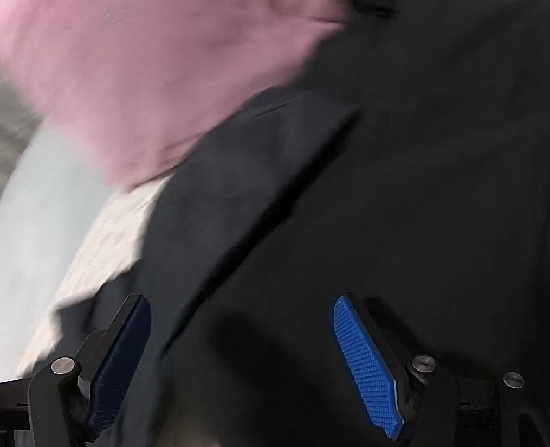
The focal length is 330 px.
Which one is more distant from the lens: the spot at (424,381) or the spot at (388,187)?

The spot at (388,187).

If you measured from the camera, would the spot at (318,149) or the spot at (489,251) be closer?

The spot at (489,251).

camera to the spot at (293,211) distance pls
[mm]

~158 mm.

